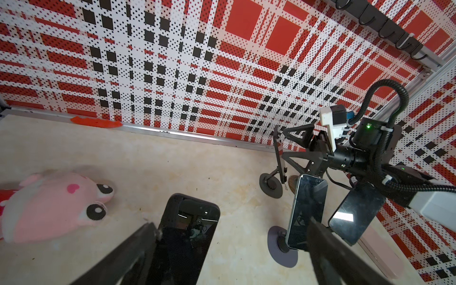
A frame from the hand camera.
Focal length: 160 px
**Question:** If you reflected this image in a mirror held along its side edge, would the reflection show the pink plush toy to the right or left of the black phone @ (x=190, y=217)?
**Answer:** Right.

**Question:** To slide the pink plush toy away from the centre of the photo, which side of it should I push, right or left?
**Answer:** Right.

**Question:** Would at least one of these be false in the camera view: 'the black phone is left of the gripper', 'the gripper is right of the black phone'?
**Answer:** No.

